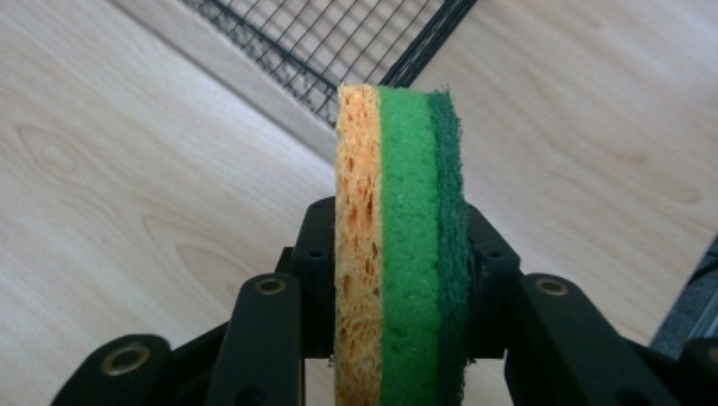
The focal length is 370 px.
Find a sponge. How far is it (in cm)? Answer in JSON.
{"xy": [400, 232], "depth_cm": 7.1}
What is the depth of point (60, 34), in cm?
23.5
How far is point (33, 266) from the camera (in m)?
0.220
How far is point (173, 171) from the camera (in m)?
0.228
